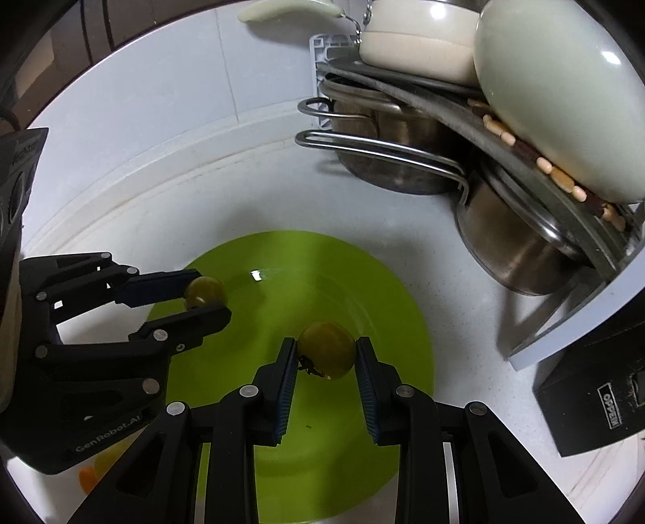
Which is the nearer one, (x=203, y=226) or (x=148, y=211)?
(x=203, y=226)

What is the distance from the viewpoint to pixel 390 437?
65mm

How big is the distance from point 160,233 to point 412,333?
0.291m

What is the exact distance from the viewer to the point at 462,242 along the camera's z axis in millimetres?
222

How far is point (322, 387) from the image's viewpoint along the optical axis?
0.500 ft

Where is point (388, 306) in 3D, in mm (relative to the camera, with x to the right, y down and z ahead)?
(43, 21, 170)

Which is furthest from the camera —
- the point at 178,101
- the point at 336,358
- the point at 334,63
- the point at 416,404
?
the point at 178,101

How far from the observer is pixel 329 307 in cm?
18.3

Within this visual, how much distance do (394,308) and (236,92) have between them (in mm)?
353

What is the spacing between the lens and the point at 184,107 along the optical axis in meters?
0.251

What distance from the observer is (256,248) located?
0.670ft

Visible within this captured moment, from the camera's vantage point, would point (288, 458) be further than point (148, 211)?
No

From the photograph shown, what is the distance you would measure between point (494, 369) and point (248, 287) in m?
0.209

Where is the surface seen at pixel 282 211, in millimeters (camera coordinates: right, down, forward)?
(-46, -70, 254)

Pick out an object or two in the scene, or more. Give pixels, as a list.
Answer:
- black box (596, 395)

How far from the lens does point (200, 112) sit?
0.270 m

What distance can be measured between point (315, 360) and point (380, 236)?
0.154 meters

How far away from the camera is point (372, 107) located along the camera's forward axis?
0.181 meters
